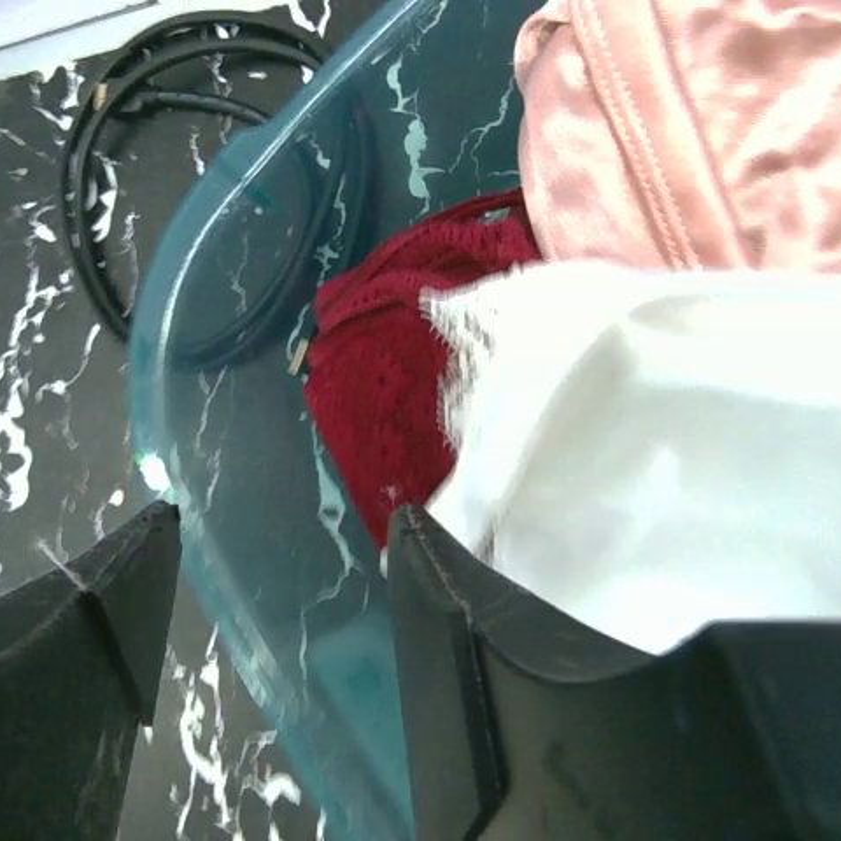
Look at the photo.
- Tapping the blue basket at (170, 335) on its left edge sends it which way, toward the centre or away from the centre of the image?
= toward the centre
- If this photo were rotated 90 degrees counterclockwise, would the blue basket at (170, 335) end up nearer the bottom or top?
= bottom
